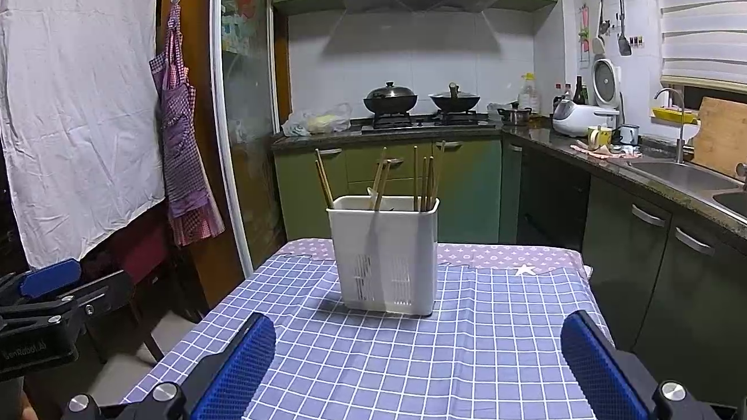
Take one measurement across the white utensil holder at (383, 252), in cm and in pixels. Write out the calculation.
Physical span: about 14.0 cm
Opposite edges: (335, 254), (436, 256)
Span in the image = sqrt((436 - 335)^2 + (256 - 254)^2) = 101 px
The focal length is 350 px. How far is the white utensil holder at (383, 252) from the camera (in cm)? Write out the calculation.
Depth = focal length * physical span / span in the image = 350 * 14.0 / 101 = 48.5 cm
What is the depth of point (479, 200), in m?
2.05
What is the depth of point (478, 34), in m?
2.21
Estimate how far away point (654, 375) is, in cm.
74.6
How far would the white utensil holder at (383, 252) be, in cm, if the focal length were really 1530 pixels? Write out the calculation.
Depth = focal length * physical span / span in the image = 1530 * 14.0 / 101 = 212.1 cm
